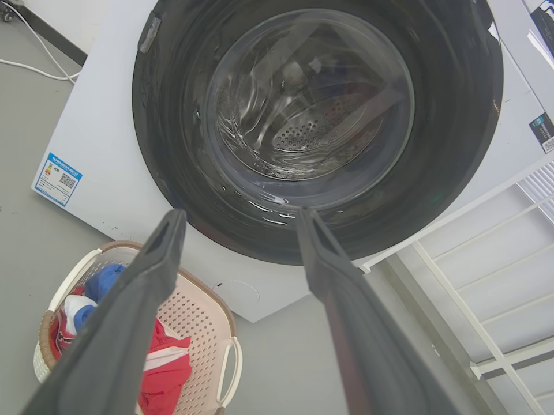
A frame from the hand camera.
<question>For this photo, is the spot at column 78, row 244 or the spot at column 519, row 207 closer to the camera? Tell me briefly.</question>
<answer>It looks like the spot at column 78, row 244 is nearer.</answer>
<question>which of the spot at column 239, row 19 and the spot at column 334, row 132 does the camera see from farther away
Tell me briefly.</question>
<answer>That's the spot at column 334, row 132.</answer>
<question>Depth of the spot at column 226, row 285 from the viewer? Tell me briefly.</question>
<answer>Looks like 26 inches.</answer>
<question>From the camera, how far is the spot at column 287, row 137? Tell me briefly.</question>
<answer>It's 20 inches away.</answer>
<question>What distance separates the spot at column 495, row 177 from the camera? Tell me briefly.</question>
<answer>19 inches.</answer>
